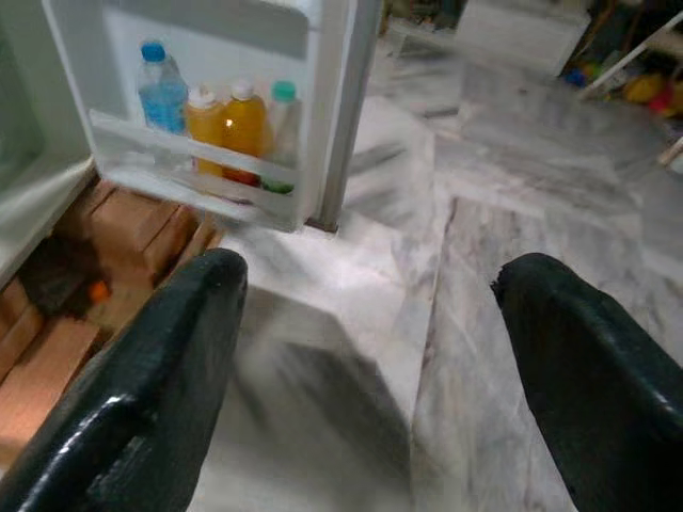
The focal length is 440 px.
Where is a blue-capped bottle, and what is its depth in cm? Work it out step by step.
Pixel: (162, 88)
Endpoints: (162, 46), (162, 129)
Size in pixels = 129 - 46 = 83 px
Physical size ~ 11.1 cm
Depth = focal length * physical size / size in pixels = 440 * 11.1 / 83 = 58.8 cm
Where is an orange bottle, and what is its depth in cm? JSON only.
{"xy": [245, 132], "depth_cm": 58.0}
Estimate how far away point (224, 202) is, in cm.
68.9
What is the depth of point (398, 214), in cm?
123.5
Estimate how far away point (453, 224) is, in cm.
125.0
